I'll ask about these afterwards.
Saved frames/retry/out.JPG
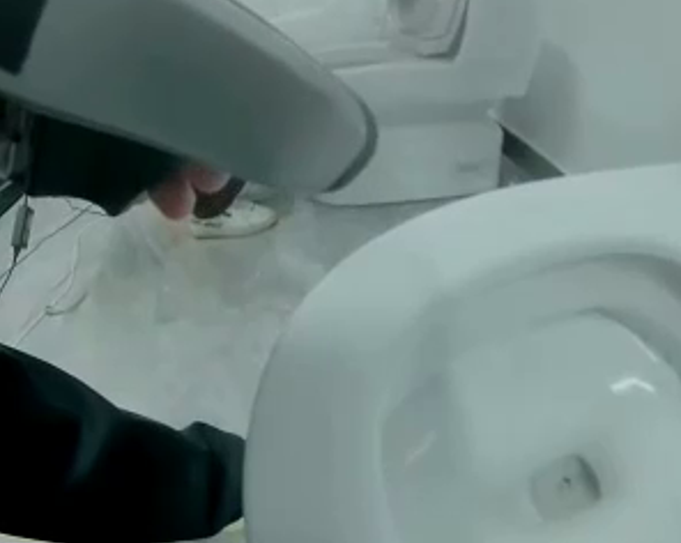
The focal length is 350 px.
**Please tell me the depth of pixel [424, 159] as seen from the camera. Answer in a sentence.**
From where the picture was taken, pixel [424, 159] is about 933 mm away.

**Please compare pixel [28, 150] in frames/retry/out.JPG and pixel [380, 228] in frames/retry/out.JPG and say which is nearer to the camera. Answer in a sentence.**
Comparing pixel [28, 150] in frames/retry/out.JPG and pixel [380, 228] in frames/retry/out.JPG, the smaller distance from the camera belongs to pixel [28, 150] in frames/retry/out.JPG.

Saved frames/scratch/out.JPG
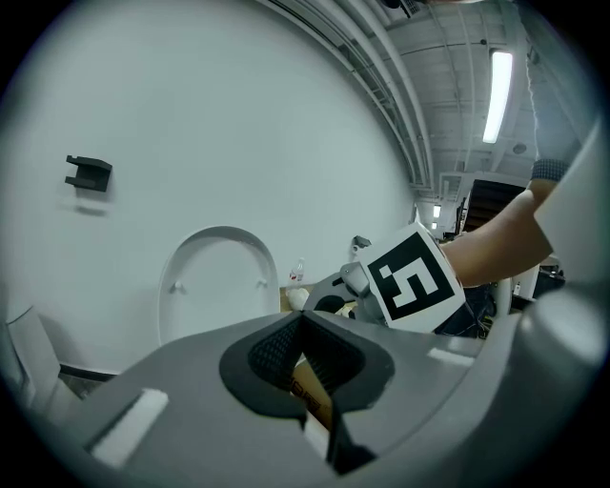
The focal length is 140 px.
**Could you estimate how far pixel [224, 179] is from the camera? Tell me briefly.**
Pixel [224, 179] is at a depth of 525 mm.

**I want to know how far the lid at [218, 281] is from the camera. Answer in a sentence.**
Relative to the camera, the lid at [218, 281] sits at a depth of 364 mm.

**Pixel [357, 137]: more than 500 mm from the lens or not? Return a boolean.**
true

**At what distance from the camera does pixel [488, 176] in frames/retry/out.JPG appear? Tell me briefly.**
The camera depth at pixel [488, 176] in frames/retry/out.JPG is 998 mm.

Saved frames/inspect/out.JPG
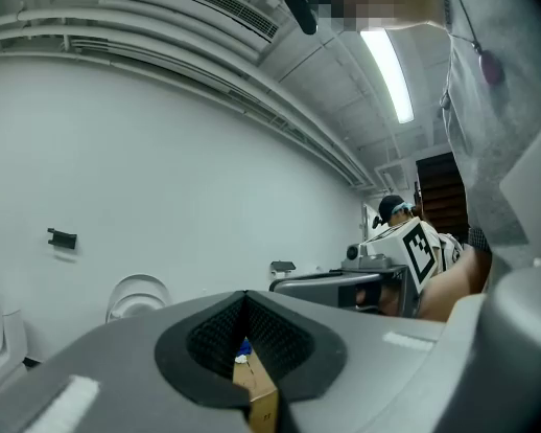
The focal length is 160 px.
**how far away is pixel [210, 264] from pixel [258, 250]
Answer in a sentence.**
Measured in 3D, the distance from pixel [258, 250] to pixel [210, 264] is 451 mm.

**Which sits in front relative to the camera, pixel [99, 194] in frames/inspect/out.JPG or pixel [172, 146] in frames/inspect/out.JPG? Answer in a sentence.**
For pixel [99, 194] in frames/inspect/out.JPG versus pixel [172, 146] in frames/inspect/out.JPG, closer to the camera is pixel [99, 194] in frames/inspect/out.JPG.

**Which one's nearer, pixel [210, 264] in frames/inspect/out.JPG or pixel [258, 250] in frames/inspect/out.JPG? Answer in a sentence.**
Comparing how far pixel [210, 264] in frames/inspect/out.JPG and pixel [258, 250] in frames/inspect/out.JPG are from the camera, the nearer is pixel [210, 264] in frames/inspect/out.JPG.

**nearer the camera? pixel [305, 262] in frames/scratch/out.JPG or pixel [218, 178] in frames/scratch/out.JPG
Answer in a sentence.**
Looking at pixel [305, 262] in frames/scratch/out.JPG and pixel [218, 178] in frames/scratch/out.JPG, what sits nearer the lens is pixel [218, 178] in frames/scratch/out.JPG.

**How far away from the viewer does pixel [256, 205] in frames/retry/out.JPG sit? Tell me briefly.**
The camera depth at pixel [256, 205] in frames/retry/out.JPG is 967 mm.

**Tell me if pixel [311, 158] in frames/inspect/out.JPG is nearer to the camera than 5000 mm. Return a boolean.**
true

